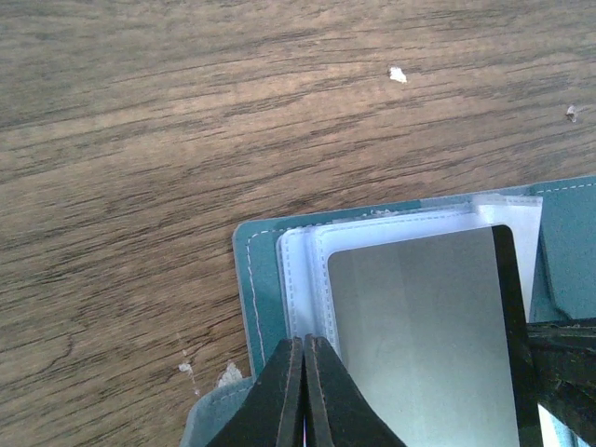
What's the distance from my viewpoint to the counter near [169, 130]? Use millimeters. 98 millimeters.
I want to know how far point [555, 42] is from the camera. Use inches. 5.5 inches.
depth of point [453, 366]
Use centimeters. 9.8 centimeters.
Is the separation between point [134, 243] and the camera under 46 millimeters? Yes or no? No.
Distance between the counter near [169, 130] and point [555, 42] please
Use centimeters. 14.8 centimeters.
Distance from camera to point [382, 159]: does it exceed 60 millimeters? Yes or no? Yes.
